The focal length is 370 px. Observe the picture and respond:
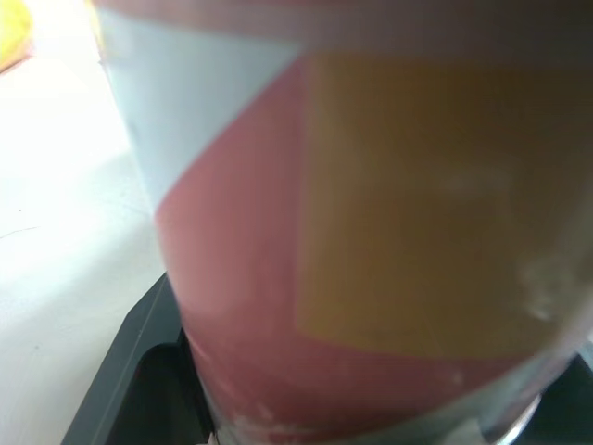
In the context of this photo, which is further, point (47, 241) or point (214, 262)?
point (47, 241)

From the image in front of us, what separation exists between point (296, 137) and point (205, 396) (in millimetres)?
52

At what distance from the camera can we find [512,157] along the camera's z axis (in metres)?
0.054

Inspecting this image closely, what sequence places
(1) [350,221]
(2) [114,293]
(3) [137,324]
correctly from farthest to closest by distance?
(2) [114,293]
(3) [137,324]
(1) [350,221]

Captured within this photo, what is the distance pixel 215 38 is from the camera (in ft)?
0.221

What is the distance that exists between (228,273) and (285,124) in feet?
0.086

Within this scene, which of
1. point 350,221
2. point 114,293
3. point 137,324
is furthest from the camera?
point 114,293

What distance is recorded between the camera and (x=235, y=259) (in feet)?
0.197

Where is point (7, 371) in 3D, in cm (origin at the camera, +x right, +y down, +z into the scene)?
(-7.2, 3.7, 8.9)

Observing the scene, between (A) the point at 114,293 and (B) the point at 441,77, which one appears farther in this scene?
(A) the point at 114,293

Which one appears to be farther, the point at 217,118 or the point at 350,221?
the point at 217,118

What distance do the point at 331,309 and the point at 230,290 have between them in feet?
0.060

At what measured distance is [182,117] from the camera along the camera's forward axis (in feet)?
0.261

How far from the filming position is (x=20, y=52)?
0.892ft

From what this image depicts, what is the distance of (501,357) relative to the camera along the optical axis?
6.0 centimetres

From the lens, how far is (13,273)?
0.378ft

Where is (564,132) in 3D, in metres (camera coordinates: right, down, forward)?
(0.037, -0.012, 0.049)

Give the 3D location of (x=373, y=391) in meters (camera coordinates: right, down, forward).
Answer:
(0.013, 0.028, 0.060)

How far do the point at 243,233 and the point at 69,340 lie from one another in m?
0.072

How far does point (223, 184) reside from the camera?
2.54 inches

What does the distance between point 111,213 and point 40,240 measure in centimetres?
2.5

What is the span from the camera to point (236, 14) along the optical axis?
6.5 centimetres
